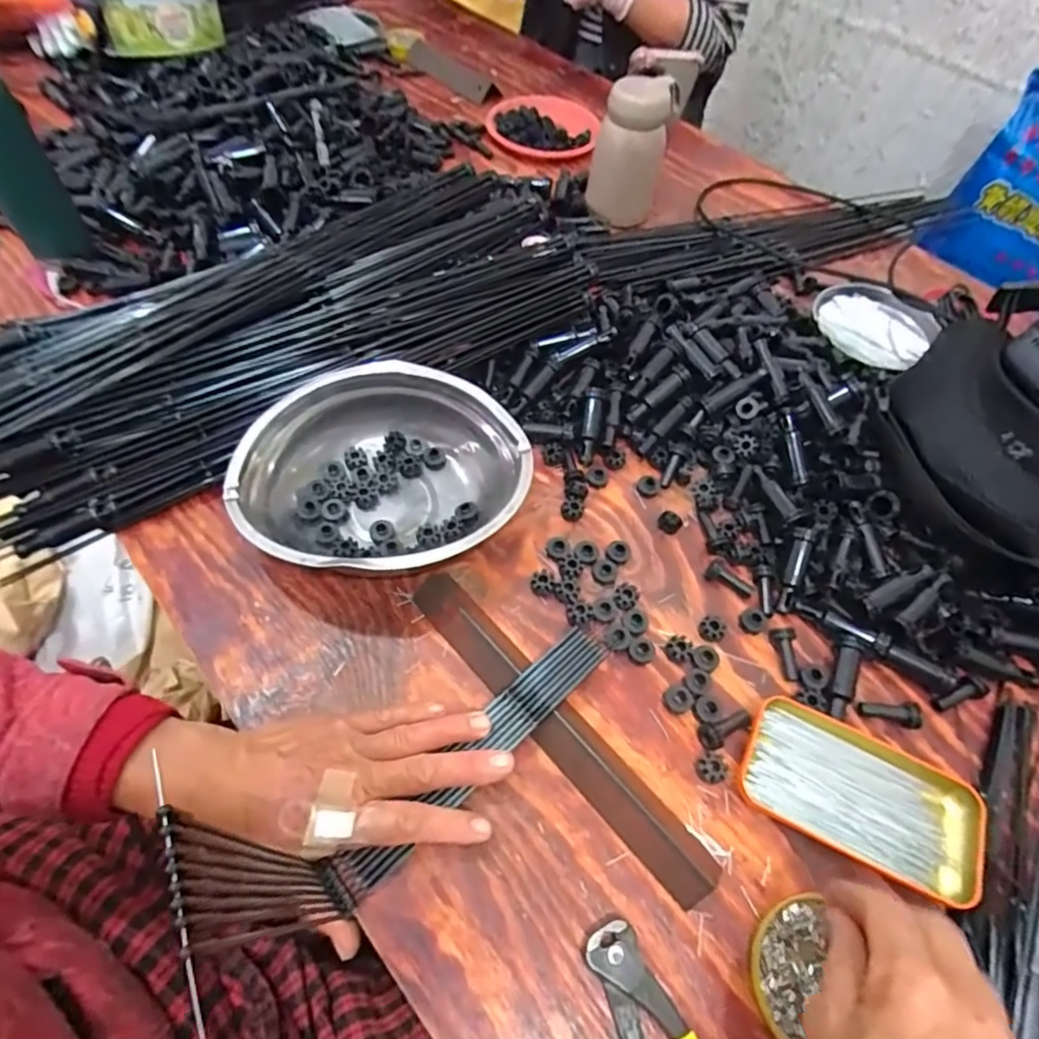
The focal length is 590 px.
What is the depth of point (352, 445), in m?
0.43
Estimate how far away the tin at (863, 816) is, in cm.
38.5
